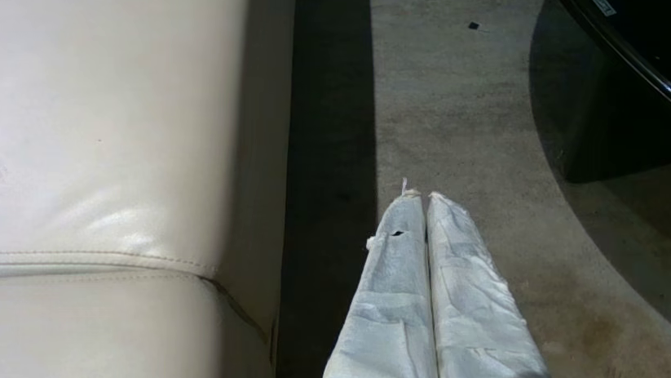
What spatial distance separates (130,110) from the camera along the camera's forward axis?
0.391 m

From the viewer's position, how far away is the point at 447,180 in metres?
0.844

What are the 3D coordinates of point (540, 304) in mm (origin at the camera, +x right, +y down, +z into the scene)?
(296, 167, 725)

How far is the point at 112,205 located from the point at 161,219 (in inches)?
1.36

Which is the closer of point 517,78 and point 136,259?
point 136,259

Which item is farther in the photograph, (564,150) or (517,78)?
(517,78)

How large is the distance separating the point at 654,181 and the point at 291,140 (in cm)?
59.7

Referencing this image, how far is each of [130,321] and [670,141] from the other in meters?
0.756

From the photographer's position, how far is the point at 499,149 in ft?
2.831

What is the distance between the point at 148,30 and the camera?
42.6 cm

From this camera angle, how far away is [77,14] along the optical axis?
437mm

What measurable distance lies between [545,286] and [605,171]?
0.674 ft

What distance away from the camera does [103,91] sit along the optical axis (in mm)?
401

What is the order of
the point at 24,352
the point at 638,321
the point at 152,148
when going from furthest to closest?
the point at 638,321 → the point at 152,148 → the point at 24,352

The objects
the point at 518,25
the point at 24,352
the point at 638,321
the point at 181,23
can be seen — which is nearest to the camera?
the point at 24,352

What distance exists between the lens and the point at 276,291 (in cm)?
56.8

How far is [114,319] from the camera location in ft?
1.056

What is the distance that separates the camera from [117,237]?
1.142 feet

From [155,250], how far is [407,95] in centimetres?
67.0

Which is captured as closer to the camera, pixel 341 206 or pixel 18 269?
pixel 18 269

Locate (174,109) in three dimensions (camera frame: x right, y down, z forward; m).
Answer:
(-0.114, -0.056, 0.391)

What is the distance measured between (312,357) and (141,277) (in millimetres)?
432

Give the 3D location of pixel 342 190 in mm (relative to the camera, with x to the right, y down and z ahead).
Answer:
(14, 4, 852)
